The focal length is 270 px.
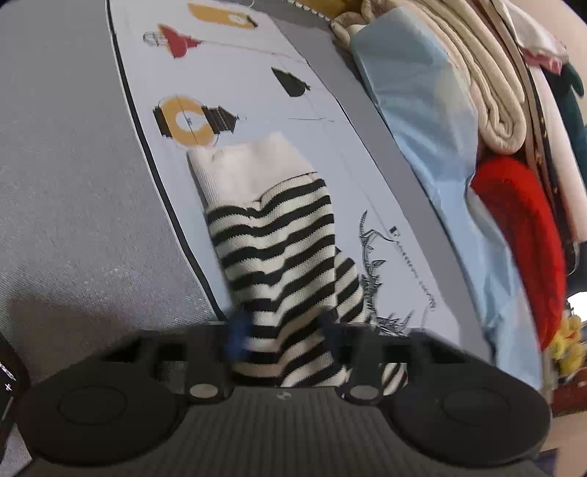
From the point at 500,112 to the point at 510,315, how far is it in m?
0.524

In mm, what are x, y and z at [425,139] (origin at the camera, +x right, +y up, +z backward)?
(314, 240, -528)

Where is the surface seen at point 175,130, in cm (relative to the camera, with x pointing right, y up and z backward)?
(-9.3, 9.7, -20.1)

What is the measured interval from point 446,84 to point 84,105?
0.641 metres

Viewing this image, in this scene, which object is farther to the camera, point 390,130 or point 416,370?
point 390,130

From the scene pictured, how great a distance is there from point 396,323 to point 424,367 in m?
0.246

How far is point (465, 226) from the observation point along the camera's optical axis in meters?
0.546

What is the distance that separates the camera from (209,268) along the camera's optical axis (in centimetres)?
18.2

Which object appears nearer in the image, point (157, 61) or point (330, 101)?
point (157, 61)

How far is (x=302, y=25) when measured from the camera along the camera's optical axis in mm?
484

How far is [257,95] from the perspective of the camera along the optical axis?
0.927 ft

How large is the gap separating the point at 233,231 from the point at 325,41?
2.021ft

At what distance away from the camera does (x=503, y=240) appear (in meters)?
0.526

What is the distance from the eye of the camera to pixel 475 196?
0.560m

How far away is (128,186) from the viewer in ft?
0.537

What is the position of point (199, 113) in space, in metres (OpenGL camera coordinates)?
(-0.080, 0.122, -0.223)

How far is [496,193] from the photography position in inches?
20.46

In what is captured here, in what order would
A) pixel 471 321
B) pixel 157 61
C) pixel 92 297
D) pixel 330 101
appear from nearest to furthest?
pixel 92 297
pixel 157 61
pixel 330 101
pixel 471 321

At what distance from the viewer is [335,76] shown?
453 millimetres

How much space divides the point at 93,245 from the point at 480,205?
74.1cm

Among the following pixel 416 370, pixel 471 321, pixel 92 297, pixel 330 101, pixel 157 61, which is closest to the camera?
pixel 416 370

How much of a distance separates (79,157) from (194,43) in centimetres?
21.9

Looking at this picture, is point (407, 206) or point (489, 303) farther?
point (489, 303)
